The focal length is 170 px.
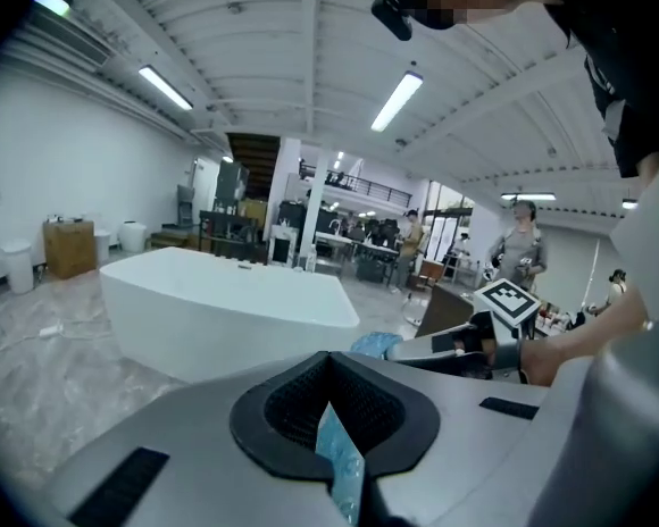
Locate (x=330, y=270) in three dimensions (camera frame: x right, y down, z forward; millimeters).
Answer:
(13, 153, 3537)

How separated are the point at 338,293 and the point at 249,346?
1.971 feet

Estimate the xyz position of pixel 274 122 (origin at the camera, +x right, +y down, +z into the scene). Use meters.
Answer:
(-1.034, -2.743, 2.685)

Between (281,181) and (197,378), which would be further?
(281,181)

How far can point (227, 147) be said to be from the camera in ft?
12.068

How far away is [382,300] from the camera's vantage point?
2.777 m

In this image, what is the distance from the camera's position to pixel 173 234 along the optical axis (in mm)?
2825

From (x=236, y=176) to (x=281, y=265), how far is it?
2.146 meters

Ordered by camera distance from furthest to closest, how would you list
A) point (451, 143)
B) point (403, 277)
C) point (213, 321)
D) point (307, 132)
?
point (403, 277), point (307, 132), point (451, 143), point (213, 321)

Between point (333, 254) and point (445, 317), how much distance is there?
2914 millimetres

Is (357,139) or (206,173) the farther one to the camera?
(206,173)

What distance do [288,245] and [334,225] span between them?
1093mm

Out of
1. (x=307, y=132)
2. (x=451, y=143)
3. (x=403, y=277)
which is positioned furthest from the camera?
(x=403, y=277)

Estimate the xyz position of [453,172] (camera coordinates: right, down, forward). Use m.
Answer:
(2.794, -2.058, 3.142)

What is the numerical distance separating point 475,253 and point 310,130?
544.3 centimetres

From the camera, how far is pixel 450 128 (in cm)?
170.0

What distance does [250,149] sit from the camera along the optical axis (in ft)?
11.221

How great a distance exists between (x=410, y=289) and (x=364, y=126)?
341.0 cm

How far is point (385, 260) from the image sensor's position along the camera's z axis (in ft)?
12.064

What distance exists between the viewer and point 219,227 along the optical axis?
3049 millimetres

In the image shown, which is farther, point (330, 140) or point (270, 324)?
point (330, 140)

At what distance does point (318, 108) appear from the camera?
6.695 feet

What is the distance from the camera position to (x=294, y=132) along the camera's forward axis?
2857mm
